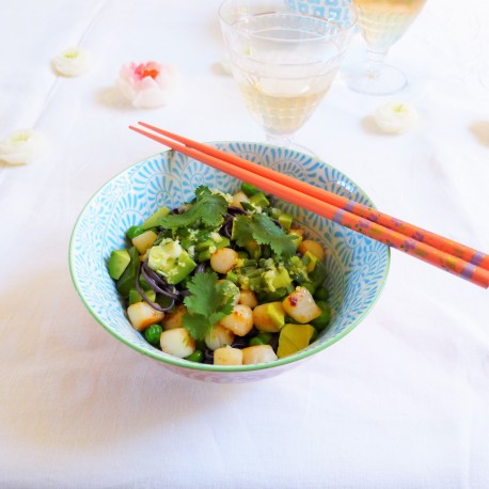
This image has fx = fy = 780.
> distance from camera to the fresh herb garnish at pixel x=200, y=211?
Approx. 440 mm
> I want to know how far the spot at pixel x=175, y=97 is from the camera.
Approx. 613 mm
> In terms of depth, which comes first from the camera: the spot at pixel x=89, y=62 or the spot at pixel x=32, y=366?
The spot at pixel x=32, y=366
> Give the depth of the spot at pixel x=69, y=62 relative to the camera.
Approx. 634 mm
